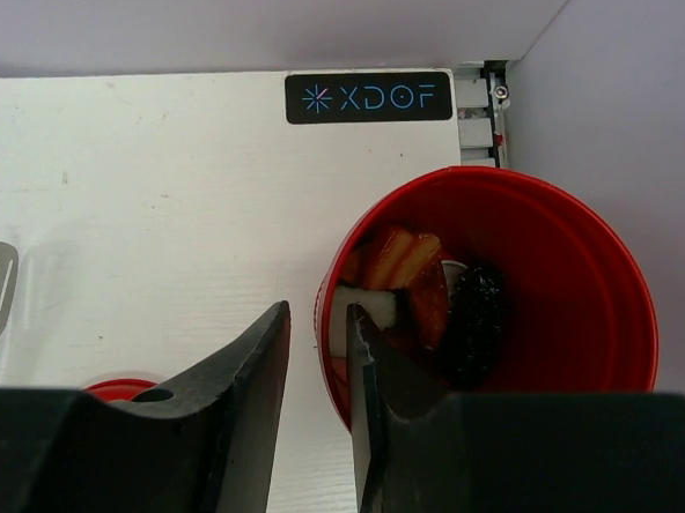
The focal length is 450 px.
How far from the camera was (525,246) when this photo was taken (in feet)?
0.633

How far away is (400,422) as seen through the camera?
0.135 feet

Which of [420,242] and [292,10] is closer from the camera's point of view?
[420,242]

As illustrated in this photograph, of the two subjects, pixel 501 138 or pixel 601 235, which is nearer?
pixel 601 235

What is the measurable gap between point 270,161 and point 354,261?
11.1 centimetres

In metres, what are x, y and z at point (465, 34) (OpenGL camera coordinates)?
(0.077, 0.139, -0.284)

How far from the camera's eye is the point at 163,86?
294mm

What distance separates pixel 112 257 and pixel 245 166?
0.330 ft

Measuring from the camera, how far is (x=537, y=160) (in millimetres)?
303

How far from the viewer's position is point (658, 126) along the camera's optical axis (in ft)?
0.650

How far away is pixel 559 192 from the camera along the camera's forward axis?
0.499ft

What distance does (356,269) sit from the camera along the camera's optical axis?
22.2 cm

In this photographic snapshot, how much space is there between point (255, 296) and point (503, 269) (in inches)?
5.84

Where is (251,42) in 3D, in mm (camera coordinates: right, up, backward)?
(-56, 131, -276)

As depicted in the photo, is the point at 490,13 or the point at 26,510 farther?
the point at 490,13

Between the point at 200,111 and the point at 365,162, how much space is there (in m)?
0.112

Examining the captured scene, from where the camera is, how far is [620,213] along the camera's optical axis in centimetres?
22.6

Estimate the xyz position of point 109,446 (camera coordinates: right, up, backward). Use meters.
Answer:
(-0.022, -0.018, -0.041)

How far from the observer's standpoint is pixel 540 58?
29.1 cm

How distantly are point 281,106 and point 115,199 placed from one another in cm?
12.2

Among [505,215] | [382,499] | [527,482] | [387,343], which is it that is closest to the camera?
[527,482]

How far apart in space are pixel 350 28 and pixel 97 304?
22.8 centimetres

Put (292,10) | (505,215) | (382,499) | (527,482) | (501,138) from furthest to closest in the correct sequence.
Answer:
(501,138), (292,10), (505,215), (382,499), (527,482)
